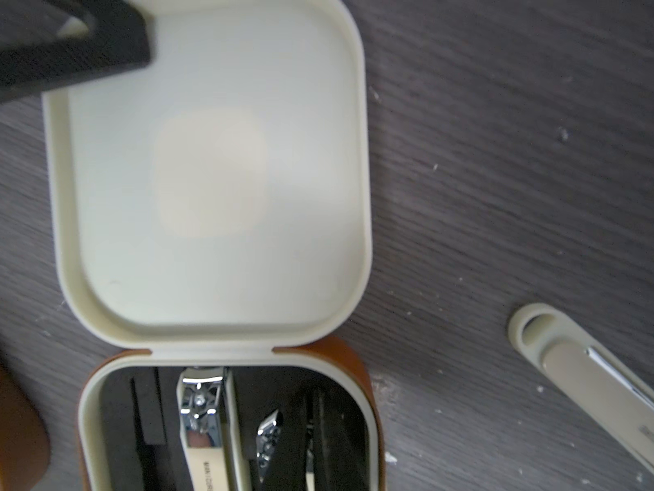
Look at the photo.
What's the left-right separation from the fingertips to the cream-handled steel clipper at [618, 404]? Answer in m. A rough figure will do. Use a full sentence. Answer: In the left-right direction, the cream-handled steel clipper at [618, 404] is displaced from the claw by 0.10m right.
